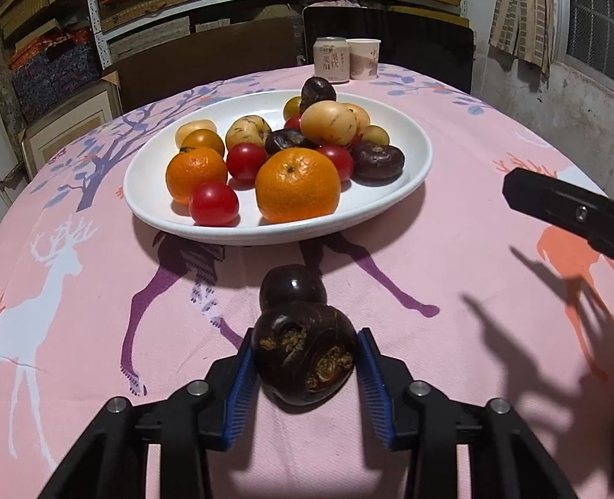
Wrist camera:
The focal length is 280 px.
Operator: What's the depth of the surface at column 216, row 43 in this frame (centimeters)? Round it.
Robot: 94 centimeters
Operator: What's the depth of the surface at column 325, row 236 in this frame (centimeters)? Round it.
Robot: 18 centimeters
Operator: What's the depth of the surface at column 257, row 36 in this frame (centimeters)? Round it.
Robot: 98 centimeters
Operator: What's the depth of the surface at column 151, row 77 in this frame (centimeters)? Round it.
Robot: 93 centimeters
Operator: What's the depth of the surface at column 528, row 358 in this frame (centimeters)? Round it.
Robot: 11 centimeters
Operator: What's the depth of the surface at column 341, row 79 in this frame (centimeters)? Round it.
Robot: 44 centimeters
